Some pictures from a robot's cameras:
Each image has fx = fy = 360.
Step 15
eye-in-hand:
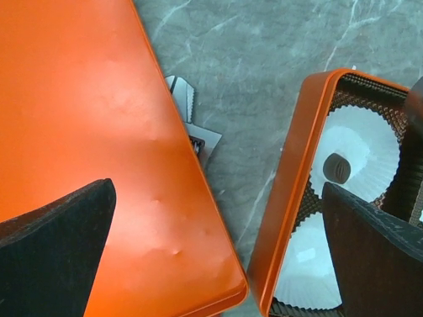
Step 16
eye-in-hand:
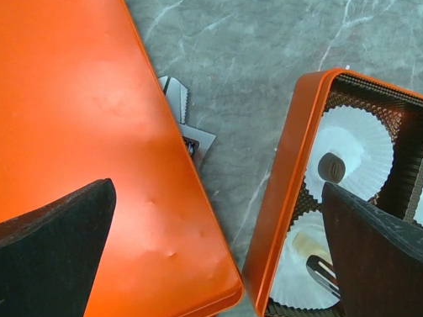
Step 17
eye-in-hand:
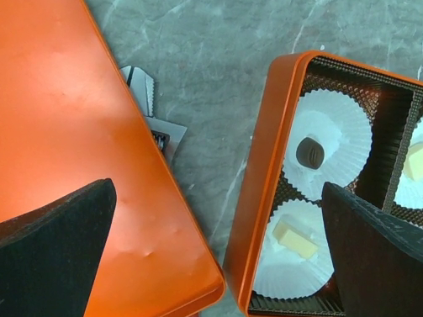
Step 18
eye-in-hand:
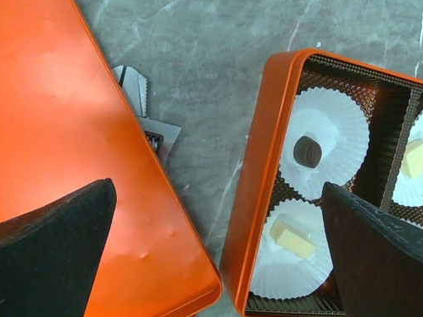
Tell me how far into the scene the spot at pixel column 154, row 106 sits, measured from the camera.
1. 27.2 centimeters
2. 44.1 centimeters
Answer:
1
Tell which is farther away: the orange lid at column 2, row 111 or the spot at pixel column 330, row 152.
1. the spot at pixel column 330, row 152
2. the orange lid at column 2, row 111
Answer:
1
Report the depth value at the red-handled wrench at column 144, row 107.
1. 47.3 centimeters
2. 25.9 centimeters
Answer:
2
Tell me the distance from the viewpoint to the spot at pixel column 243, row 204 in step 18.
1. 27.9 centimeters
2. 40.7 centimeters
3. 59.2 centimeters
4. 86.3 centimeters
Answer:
1
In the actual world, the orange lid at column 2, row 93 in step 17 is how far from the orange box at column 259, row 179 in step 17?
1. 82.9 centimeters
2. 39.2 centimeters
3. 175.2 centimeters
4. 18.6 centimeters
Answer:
4
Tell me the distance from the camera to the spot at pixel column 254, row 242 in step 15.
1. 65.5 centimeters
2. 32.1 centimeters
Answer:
2
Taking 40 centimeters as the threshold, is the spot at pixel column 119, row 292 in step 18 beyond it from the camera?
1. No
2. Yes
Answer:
1
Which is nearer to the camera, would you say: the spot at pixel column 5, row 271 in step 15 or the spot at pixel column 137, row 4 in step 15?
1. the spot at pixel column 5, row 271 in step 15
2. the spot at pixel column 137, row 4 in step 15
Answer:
1
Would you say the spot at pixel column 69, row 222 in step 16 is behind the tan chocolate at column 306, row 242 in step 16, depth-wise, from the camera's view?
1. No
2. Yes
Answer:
1
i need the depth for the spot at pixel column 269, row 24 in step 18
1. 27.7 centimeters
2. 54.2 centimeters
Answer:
1
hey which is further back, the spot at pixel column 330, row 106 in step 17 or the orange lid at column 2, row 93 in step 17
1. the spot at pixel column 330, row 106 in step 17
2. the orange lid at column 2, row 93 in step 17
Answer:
1
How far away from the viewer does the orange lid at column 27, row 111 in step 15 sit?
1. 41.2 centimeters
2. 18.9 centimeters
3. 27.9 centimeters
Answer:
3
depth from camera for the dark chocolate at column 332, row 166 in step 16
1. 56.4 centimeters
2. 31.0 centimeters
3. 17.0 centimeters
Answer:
2
